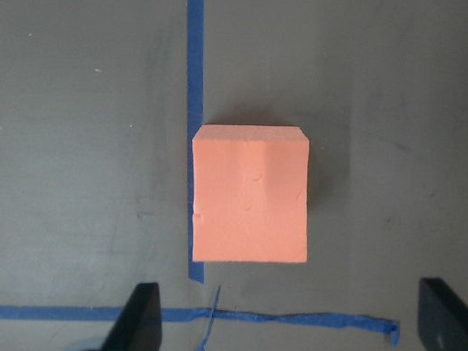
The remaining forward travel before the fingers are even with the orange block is 5.1 cm.
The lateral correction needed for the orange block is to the left.
